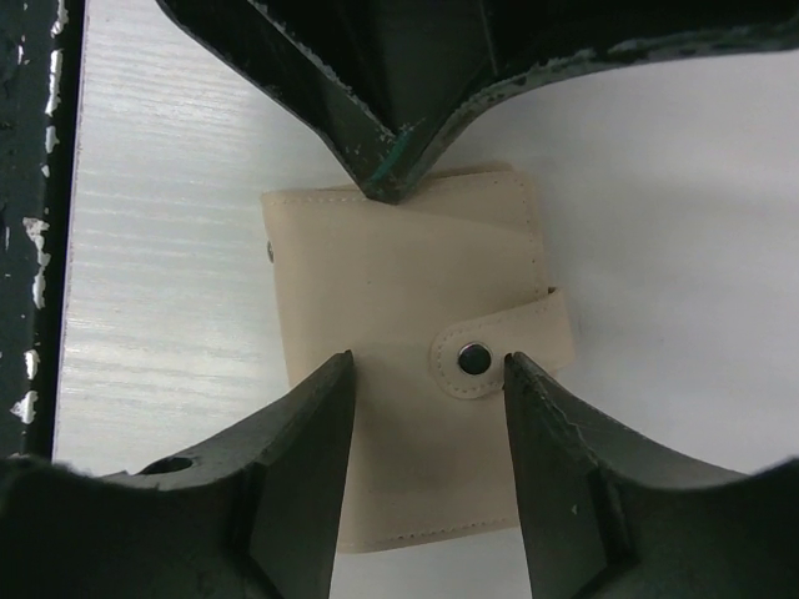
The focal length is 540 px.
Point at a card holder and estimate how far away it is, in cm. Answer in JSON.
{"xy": [407, 312], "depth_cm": 15.1}
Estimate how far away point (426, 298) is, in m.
0.152
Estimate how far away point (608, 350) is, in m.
0.178
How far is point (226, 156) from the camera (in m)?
0.154
